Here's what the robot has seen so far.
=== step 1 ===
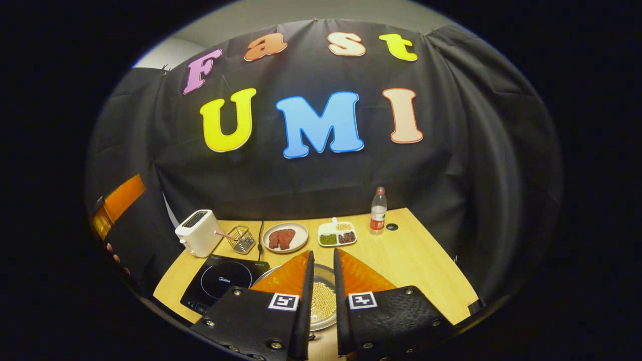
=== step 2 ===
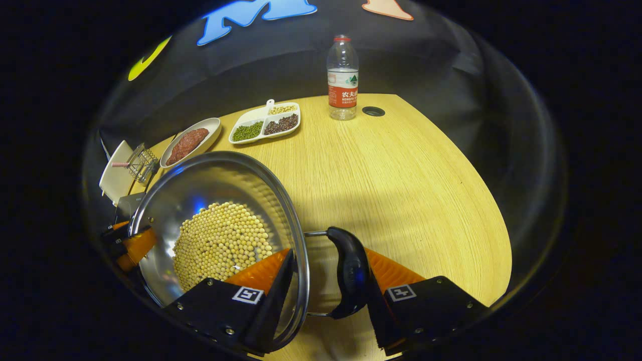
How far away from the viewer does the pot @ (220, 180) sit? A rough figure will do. 18 cm.
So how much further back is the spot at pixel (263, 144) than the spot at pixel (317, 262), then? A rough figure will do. 14 cm.
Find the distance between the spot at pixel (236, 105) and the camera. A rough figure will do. 40 cm.
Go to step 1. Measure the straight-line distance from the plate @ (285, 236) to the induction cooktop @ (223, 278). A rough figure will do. 34 cm.
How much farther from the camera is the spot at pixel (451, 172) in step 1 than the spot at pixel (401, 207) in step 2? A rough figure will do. 45 cm.
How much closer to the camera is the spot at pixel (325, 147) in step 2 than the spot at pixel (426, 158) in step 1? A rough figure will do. 41 cm.
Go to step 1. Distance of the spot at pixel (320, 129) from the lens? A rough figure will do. 63 cm.
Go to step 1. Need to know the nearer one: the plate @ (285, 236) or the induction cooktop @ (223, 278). The induction cooktop.
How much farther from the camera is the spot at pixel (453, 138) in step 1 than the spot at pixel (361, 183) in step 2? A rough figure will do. 38 cm.
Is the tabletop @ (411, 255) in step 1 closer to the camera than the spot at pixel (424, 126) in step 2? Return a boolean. False
